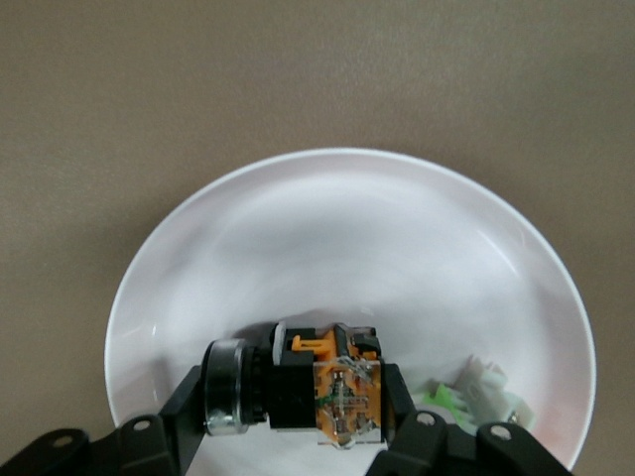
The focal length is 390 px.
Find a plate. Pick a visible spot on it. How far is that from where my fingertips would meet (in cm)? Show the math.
Where the fingertips would meet: at (294, 379), depth ≈ 16.4 cm
Plate: at (389, 242), depth ≈ 14.6 cm
Ahead = object depth - fingertip depth = 14.6 - 16.4 = -1.8 cm
Right of the fingertips ≈ 3.7 cm
Down from the fingertips ≈ -5.9 cm
Straight-line distance = √(ahead² + right² + down²) = √((-1.8)² + 3.7² + (-5.9)²) = 7.2 cm
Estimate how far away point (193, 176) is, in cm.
14.9
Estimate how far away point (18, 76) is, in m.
0.144
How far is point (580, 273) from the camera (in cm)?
14.9
